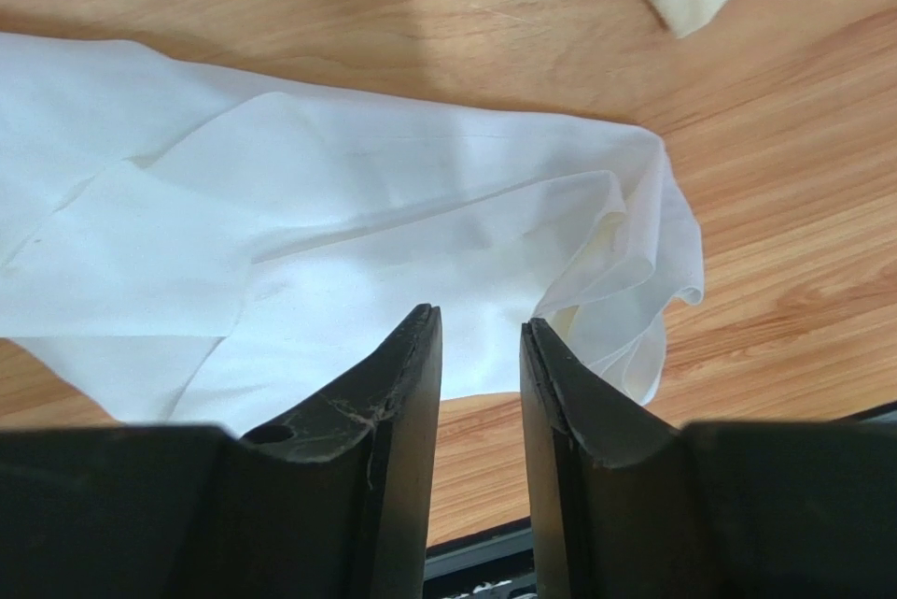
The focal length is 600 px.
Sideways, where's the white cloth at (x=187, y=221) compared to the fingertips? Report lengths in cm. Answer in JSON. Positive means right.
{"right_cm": -7.3}
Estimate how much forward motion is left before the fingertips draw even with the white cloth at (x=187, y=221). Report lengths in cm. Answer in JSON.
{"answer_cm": 2.0}
